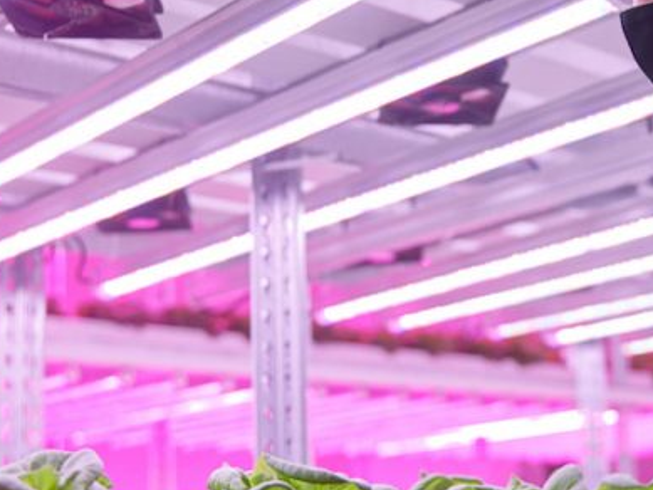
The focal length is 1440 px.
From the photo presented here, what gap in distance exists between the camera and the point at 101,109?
3.18 metres

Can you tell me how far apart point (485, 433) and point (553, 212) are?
162 inches

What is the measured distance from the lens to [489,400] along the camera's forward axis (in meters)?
8.10

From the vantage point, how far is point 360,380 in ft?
23.1

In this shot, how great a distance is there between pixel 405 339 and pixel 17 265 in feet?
8.27

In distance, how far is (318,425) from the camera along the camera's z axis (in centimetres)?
874

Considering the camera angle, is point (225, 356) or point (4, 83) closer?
point (4, 83)

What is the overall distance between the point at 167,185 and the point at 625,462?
19.9ft

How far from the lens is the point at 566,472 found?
2.15m

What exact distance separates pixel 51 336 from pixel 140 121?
1949 mm

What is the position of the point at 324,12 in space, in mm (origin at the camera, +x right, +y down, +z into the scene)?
(-1, -409, 2558)

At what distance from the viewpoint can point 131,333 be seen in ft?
21.1

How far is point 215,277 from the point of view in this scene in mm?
6652

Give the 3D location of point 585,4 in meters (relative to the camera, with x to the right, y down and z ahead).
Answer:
(0.47, -0.44, 2.60)

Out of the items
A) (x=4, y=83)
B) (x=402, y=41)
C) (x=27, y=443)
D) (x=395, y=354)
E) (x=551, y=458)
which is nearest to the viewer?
(x=402, y=41)

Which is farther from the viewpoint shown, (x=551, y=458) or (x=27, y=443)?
(x=551, y=458)

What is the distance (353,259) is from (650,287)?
1.35 meters

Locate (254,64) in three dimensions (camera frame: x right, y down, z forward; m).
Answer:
(-0.20, -0.52, 4.18)

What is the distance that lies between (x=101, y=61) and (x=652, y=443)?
7.68m

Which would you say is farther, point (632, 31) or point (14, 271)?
point (14, 271)

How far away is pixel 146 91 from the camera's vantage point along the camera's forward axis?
3.02 m

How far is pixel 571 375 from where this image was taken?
316 inches

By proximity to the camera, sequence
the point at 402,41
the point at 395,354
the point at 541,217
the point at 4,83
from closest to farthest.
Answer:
the point at 402,41
the point at 4,83
the point at 541,217
the point at 395,354
